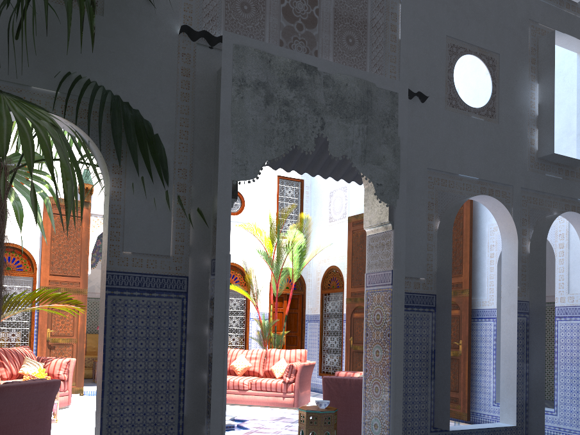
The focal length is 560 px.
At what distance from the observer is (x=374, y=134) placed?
139 inches

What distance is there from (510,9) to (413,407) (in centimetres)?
318

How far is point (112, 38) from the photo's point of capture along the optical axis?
10.3ft

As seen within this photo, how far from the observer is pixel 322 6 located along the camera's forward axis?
152 inches

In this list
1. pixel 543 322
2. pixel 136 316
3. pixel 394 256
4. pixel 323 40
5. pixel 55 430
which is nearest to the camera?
pixel 136 316

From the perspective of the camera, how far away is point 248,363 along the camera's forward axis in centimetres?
690

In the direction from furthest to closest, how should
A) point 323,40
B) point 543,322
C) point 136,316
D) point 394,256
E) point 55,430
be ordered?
point 55,430 → point 543,322 → point 323,40 → point 394,256 → point 136,316

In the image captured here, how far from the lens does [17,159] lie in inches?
148

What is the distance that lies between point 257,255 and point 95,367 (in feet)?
9.75

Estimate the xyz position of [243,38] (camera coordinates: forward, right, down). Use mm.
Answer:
(3207, -253, -943)

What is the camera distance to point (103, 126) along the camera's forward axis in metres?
3.04

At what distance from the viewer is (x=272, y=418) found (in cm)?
556

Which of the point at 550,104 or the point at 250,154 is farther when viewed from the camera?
the point at 550,104

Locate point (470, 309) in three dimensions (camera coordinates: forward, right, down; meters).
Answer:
(5.72, 1.85, 0.94)

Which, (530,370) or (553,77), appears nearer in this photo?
(530,370)

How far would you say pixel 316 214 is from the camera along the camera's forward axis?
29.3 ft

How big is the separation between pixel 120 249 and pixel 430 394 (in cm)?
231

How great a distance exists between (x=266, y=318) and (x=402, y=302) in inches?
202

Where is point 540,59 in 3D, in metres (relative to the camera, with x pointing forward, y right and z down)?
(4.82, 2.01, -1.24)

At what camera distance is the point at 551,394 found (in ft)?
24.1

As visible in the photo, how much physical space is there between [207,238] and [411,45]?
208 cm

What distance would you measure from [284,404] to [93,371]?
3352 mm

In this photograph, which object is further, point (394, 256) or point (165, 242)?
point (394, 256)
